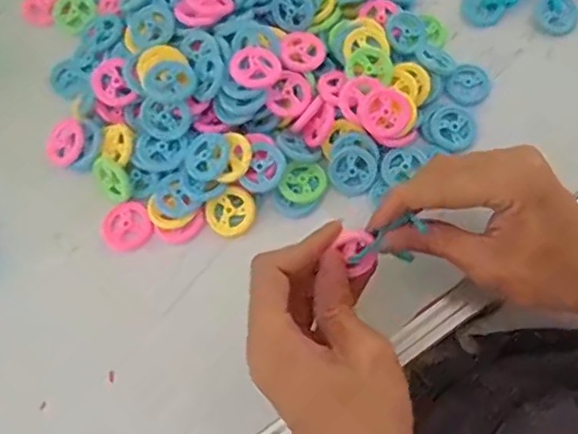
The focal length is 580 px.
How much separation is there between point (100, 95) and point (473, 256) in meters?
0.245

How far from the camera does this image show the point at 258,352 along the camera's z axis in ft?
0.861

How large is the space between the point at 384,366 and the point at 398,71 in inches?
7.25

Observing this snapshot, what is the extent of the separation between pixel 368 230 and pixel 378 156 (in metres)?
0.076

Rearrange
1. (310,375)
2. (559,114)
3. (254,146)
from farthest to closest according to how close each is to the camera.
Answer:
(559,114), (254,146), (310,375)

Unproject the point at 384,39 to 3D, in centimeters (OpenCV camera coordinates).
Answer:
(6.1, -11.4, 36.3)

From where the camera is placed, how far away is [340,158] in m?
0.355

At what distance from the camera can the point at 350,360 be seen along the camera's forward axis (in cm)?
26.2

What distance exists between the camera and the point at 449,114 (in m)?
0.356

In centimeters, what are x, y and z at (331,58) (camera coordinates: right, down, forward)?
(2.8, -10.4, 37.4)

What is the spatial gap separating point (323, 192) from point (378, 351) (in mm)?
119

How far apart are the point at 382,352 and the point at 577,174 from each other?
23.3 centimetres

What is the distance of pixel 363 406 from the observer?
25.4 centimetres

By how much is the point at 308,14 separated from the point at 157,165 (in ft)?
0.457

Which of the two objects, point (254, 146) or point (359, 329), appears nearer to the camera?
point (359, 329)

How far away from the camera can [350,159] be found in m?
0.353

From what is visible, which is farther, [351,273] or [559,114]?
[559,114]

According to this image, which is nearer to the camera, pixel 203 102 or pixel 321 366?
pixel 321 366

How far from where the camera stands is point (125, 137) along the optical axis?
1.198 feet

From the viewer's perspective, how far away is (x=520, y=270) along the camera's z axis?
0.884 feet

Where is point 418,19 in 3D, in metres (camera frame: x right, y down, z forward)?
(0.087, -0.133, 0.376)

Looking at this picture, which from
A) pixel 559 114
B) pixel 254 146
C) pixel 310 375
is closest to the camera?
pixel 310 375

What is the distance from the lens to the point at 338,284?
0.292m
